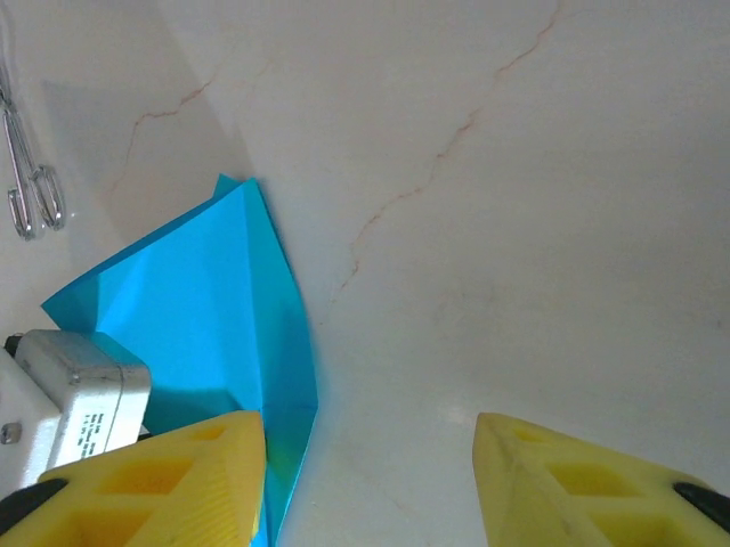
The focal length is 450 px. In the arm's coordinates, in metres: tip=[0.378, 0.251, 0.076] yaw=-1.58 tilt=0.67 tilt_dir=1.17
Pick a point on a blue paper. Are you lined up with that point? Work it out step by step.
Blue paper: pixel (201, 299)
Where the gripper would land if lowered straight down: (483, 344)
Gap right in the image ≈ -0.137 m
Gap up in the image ≈ -0.006 m (as if seen from straight overhead; perspective puts the point's pixel above the landing spot)
Image right, in the arm's axes = (cos(yaw), sin(yaw)) = (cos(-1.58), sin(-1.58)) = (-0.009, -1.000)
Image up, in the arm's axes = (-sin(yaw), cos(yaw)) = (1.000, -0.009)
Move = gap right * image right + gap up * image up = -0.137 * (-0.009, -1.000) + (-0.006) * (1.000, -0.009) = (-0.005, 0.137) m
Target = tip + move = (0.378, 0.251) + (-0.005, 0.137) = (0.373, 0.388) m
Distance to move = sqrt((-0.005)^2 + 0.137^2) = 0.137 m
Lined up (within 0.02 m)? 0.137 >= 0.02, so no
